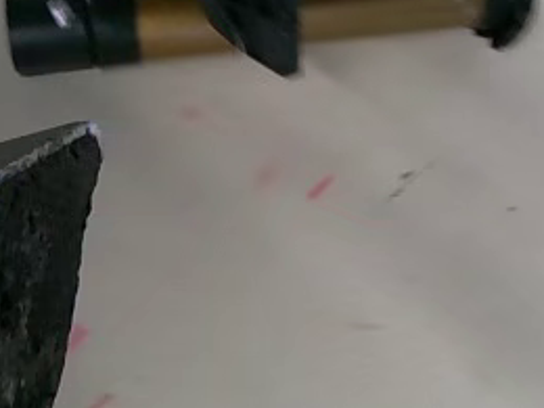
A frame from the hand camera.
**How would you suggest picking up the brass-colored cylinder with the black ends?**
Grip it gently across its narrow width, near the middle, so that it stays balanced.

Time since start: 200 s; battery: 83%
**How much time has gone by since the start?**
200 s have gone by since the start.

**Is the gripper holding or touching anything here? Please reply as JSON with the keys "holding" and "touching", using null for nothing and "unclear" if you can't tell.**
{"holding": null, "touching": "unclear"}

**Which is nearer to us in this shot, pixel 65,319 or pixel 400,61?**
pixel 65,319

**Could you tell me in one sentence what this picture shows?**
A close view of a pale, scuffed surface with pinkish-red and dark marks, a brass-colored cylinder with black ends along the top, and dark, angular gripper parts at the left and top.

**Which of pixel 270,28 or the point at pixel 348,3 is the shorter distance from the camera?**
pixel 270,28

